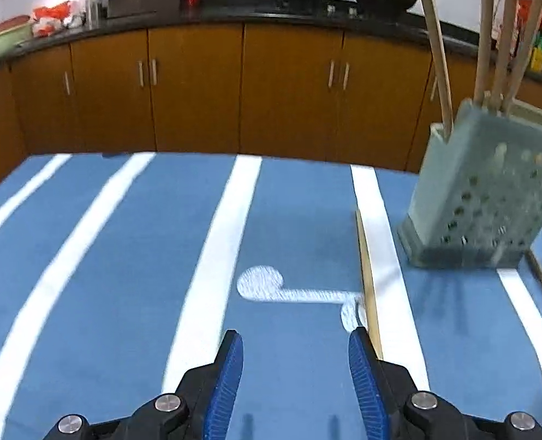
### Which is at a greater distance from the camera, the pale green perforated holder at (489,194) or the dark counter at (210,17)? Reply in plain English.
Between the pale green perforated holder at (489,194) and the dark counter at (210,17), the one lying at greater depth is the dark counter.

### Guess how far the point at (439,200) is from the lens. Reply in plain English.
Along the camera's viewing axis, the point at (439,200) is 22.4 cm out.

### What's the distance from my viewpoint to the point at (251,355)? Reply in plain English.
The estimated depth of the point at (251,355) from the camera is 19.2 cm.

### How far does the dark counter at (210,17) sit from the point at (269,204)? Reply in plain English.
The distance separating the point at (269,204) and the dark counter at (210,17) is roughly 111.9 cm.

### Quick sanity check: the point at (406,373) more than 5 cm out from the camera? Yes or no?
yes

